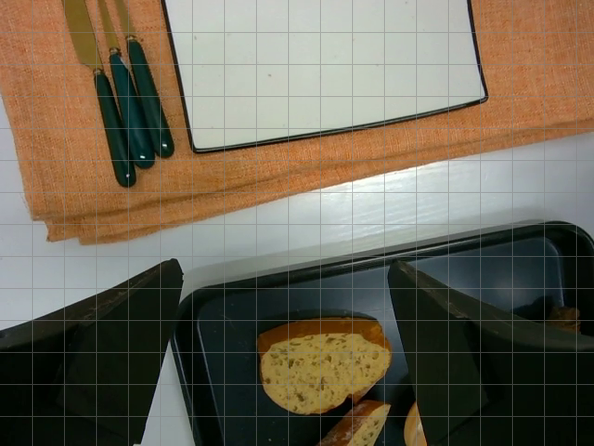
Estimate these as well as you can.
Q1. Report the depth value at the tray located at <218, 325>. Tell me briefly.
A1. Depth: 300 millimeters.

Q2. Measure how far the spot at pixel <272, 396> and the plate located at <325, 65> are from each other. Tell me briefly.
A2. It's about 254 millimeters.

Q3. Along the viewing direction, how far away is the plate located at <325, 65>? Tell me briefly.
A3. The plate located at <325, 65> sits about 263 millimeters away.

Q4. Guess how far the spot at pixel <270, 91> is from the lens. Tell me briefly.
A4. I'd say 262 millimeters.

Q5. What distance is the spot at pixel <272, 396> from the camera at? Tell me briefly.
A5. 285 millimeters or so.

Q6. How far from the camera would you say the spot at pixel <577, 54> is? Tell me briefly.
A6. That's 274 millimeters.

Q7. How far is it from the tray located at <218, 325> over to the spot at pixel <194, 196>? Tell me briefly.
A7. The distance is about 108 millimeters.

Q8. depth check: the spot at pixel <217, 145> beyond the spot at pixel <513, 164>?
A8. nope

